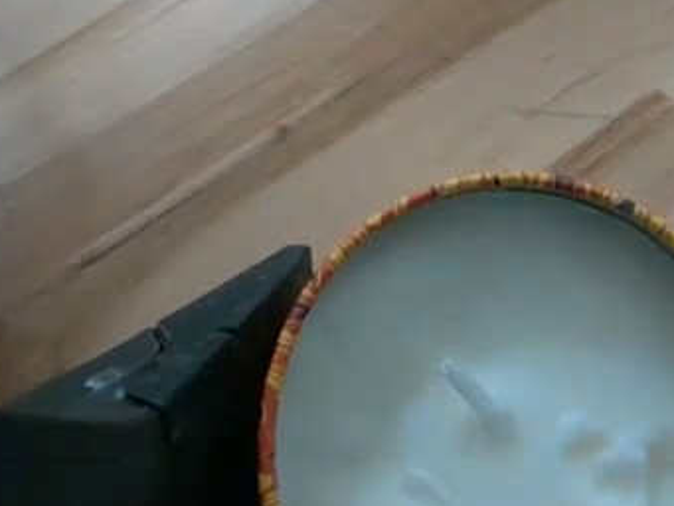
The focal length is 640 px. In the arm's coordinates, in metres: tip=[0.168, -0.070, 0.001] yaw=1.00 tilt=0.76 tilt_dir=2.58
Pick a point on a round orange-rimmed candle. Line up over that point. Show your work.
Round orange-rimmed candle: at (512, 348)
Where the gripper would land: (492, 277)
Error right in the picture ≈ 0.000 m
Error up in the picture ≈ -0.015 m
Picture right, in the arm's axes = (cos(yaw), sin(yaw)) = (cos(1.00), sin(1.00)) = (0.540, 0.841)
Picture up, in the arm's axes = (-sin(yaw), cos(yaw)) = (-0.841, 0.540)
Move = error right * picture right + error up * picture up = 0.000 * (0.540, 0.841) + (-0.015) * (-0.841, 0.540) = (0.013, -0.008) m
New position = tip + move = (0.168, -0.070) + (0.013, -0.008) = (0.181, -0.078) m
Length of the move = sqrt(0.013^2 + (-0.008)^2) = 0.015 m
Already lined up (within 0.02 m)? 0.015 < 0.02, so yes
